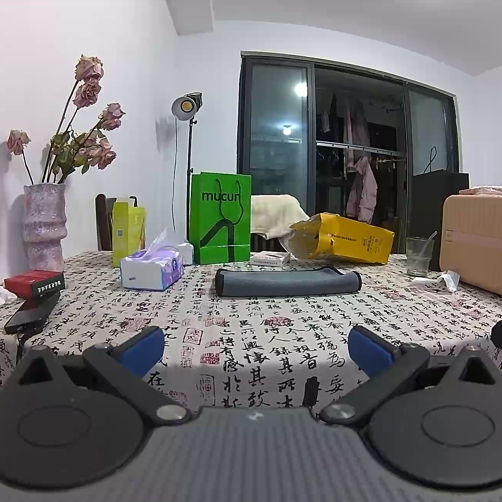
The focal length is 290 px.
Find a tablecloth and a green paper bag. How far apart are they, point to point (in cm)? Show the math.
Tablecloth: at (297, 328), depth ≈ 40.2 cm
Green paper bag: at (220, 218), depth ≈ 85.2 cm
Difference in the image plane ≈ 27.4 cm
Depth difference = 85.2 - 40.2 = 45.0 cm
Total distance = √(difference in the image plane² + depth difference²) = √(27.4² + 45.0²) = 52.7 cm
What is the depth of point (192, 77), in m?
2.10
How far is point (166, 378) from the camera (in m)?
0.29
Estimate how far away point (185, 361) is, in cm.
30.0
